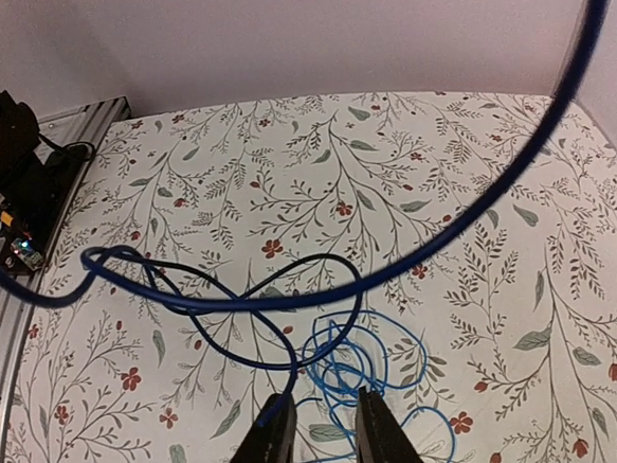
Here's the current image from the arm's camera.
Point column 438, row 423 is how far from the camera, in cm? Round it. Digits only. 22
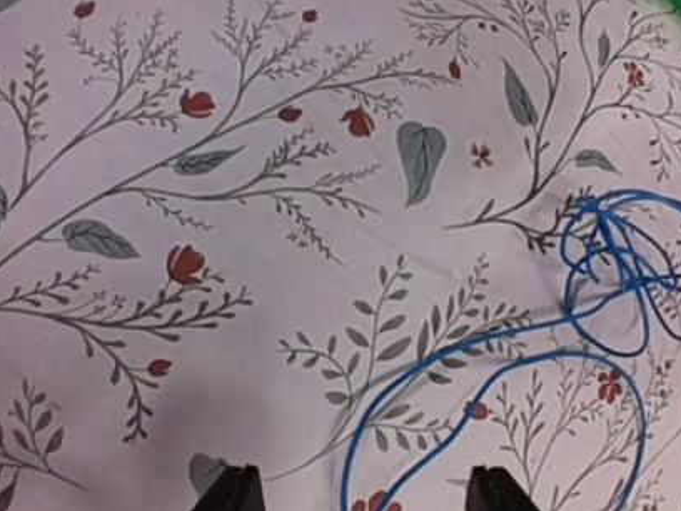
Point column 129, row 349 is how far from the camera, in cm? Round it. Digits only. 15
